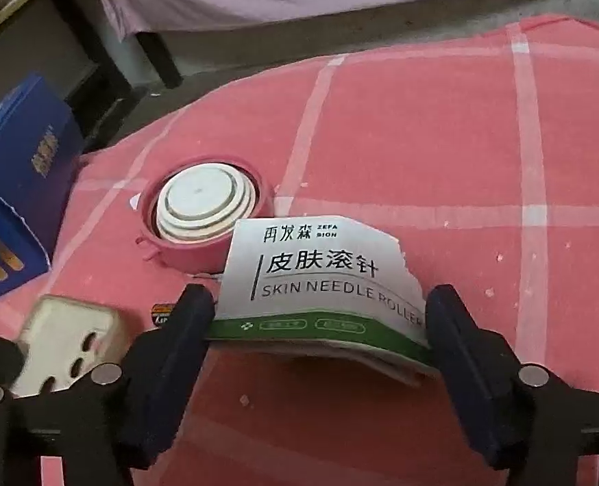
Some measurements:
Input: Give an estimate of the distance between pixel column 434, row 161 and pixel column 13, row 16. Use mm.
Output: 1103
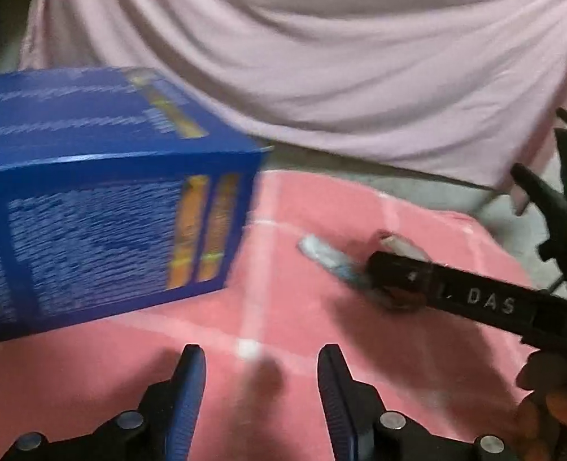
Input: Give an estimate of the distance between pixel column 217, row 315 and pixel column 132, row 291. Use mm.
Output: 40
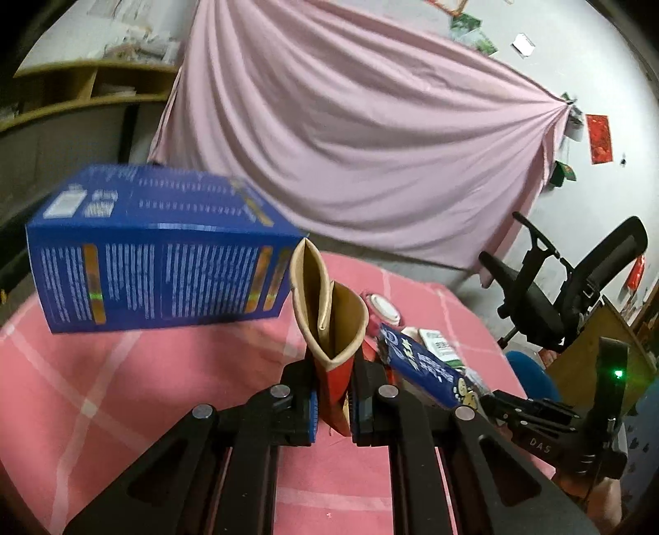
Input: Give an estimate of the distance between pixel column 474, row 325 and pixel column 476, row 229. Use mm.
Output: 911
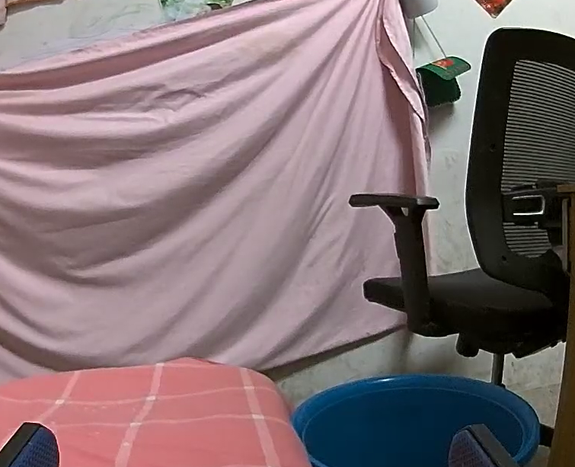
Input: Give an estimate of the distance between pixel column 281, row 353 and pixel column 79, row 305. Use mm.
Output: 592
